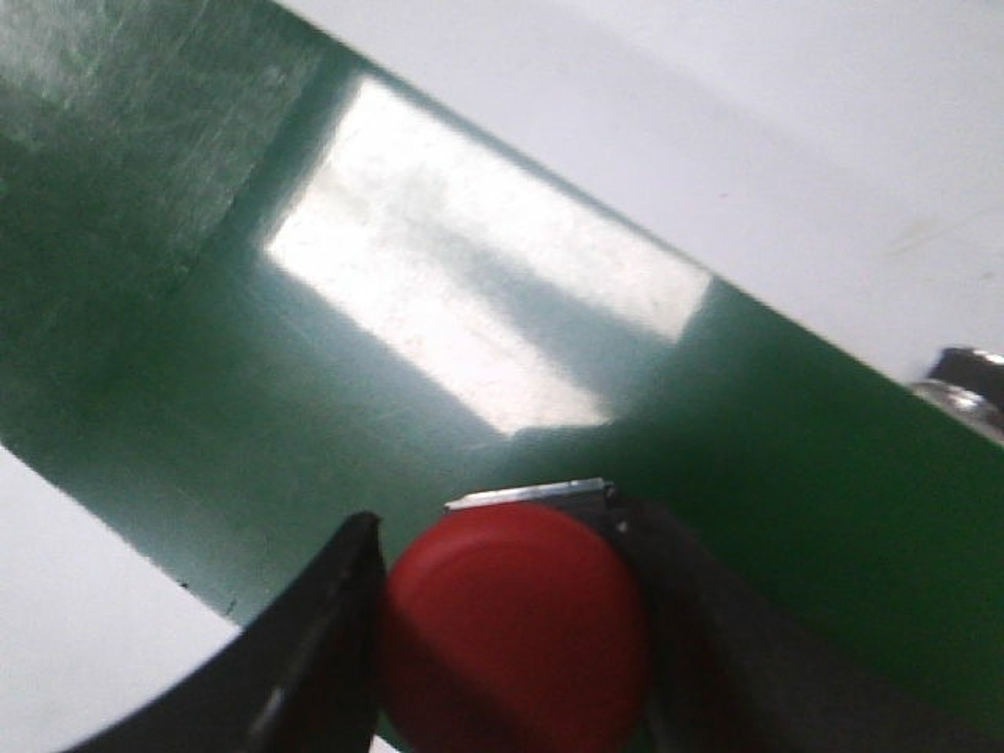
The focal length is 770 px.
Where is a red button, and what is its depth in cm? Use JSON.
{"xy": [513, 631], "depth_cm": 9.0}
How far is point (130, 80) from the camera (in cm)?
22.2
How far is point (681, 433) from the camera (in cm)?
19.5
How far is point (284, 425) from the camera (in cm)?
20.6
